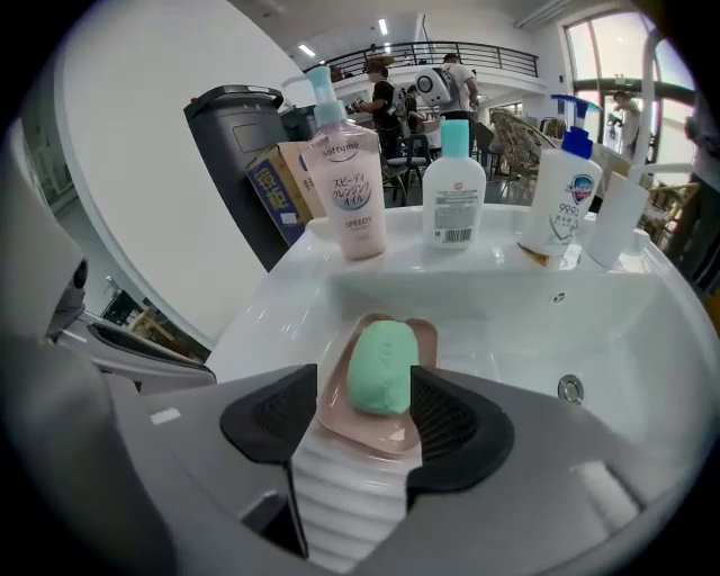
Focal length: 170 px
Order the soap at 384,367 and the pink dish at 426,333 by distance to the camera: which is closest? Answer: soap
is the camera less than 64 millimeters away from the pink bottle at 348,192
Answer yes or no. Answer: No
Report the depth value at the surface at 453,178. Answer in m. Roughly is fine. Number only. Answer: 0.13
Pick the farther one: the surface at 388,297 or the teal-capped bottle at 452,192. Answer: surface at 388,297
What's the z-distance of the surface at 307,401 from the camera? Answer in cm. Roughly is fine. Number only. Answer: 8
